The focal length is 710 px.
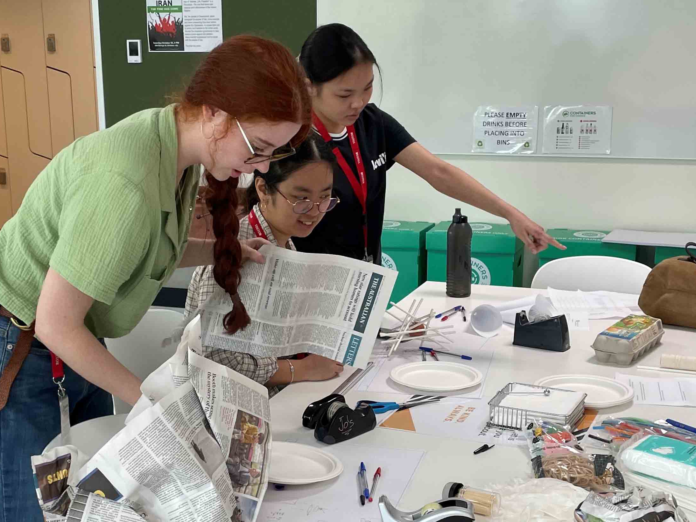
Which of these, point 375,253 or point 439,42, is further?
point 439,42

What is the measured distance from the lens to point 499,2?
3813mm

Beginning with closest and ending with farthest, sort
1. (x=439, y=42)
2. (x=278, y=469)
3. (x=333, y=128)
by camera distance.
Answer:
(x=278, y=469), (x=333, y=128), (x=439, y=42)

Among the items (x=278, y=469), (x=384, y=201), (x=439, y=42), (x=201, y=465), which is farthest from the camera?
(x=439, y=42)

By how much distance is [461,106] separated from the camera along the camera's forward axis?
3966 millimetres

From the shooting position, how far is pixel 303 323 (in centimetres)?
155

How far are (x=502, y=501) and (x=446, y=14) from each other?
333cm

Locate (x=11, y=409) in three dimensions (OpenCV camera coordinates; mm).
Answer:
(-624, 275, 1327)

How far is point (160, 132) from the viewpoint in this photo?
119 cm

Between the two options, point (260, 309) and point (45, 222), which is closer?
point (45, 222)

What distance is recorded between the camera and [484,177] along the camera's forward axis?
4.01m

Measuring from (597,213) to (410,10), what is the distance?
4.97 ft

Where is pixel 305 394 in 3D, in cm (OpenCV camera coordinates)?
(-9, 29, 157)

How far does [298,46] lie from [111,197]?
131 inches

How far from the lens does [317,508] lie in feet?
3.52

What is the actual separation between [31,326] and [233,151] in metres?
0.50

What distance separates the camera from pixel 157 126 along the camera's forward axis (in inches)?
47.0

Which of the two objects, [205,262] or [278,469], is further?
[205,262]

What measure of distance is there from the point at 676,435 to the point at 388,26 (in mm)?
3221

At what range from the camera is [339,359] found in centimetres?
152

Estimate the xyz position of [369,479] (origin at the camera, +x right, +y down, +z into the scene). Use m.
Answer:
(0.04, 0.35, 1.16)

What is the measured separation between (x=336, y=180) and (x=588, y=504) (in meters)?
1.51

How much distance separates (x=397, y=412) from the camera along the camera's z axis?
1446 mm
